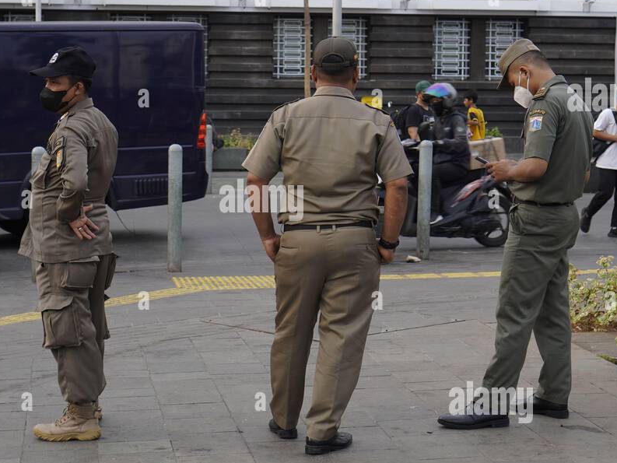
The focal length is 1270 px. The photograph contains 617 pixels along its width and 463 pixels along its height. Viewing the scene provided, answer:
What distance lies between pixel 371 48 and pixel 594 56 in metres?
5.13

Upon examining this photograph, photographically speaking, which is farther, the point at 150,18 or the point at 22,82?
the point at 150,18

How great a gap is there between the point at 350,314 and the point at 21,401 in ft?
6.70

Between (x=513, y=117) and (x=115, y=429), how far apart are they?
23.5 metres

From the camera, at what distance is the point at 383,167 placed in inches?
215

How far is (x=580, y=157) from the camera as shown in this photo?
6.01 metres

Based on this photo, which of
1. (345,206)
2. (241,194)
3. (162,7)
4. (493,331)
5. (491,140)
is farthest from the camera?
(162,7)

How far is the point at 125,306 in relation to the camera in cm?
954

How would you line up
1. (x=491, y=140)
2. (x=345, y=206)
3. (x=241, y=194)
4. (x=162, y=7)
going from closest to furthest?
(x=345, y=206), (x=491, y=140), (x=241, y=194), (x=162, y=7)

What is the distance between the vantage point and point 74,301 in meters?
5.69

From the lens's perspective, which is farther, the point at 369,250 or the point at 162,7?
the point at 162,7

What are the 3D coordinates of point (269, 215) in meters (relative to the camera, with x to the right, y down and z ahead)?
(-0.17, -0.07, 5.53)

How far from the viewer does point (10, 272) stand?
1141 centimetres

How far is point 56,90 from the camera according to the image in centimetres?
573

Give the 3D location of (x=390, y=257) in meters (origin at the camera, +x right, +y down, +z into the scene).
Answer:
(0.35, 0.11, 5.51)

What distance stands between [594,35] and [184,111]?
17.5m

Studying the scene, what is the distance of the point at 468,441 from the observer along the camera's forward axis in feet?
18.9

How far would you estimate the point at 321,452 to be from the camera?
5.52 meters

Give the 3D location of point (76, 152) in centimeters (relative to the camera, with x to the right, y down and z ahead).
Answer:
(-103, -35, 559)

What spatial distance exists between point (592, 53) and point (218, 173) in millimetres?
10307

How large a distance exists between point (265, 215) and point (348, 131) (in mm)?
516

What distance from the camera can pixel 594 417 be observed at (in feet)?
20.4

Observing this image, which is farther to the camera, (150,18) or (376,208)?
(150,18)
